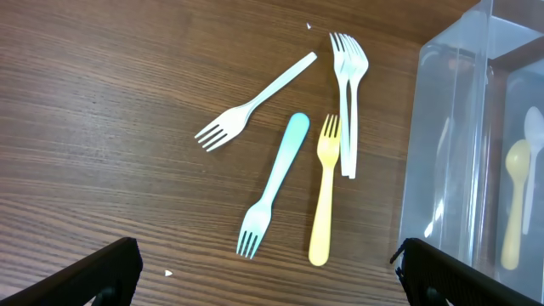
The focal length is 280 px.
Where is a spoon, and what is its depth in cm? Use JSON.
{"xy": [518, 156], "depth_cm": 35.5}
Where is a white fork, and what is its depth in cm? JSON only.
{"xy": [225, 127], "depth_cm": 28.4}
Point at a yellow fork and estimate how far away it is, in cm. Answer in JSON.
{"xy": [329, 136], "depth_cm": 30.7}
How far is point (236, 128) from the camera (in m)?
0.285
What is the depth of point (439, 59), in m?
0.307
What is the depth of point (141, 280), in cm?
25.6
